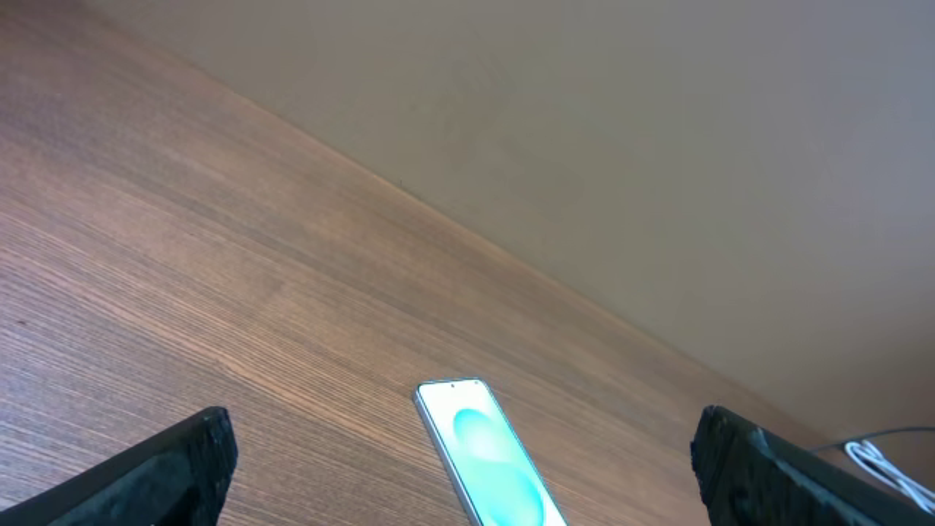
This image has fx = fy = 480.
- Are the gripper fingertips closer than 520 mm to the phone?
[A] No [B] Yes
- B
